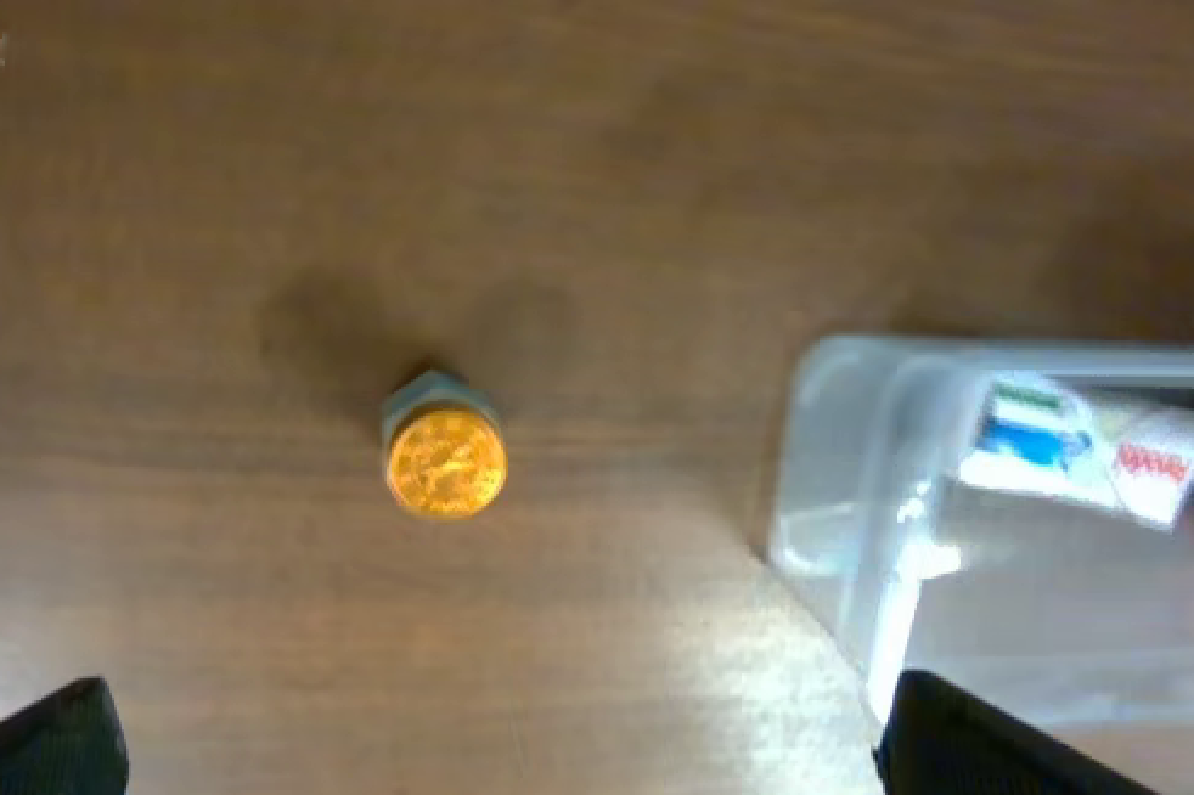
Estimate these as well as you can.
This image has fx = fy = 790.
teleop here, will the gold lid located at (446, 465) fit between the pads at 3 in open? yes
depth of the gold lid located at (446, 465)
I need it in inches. 10.3 in
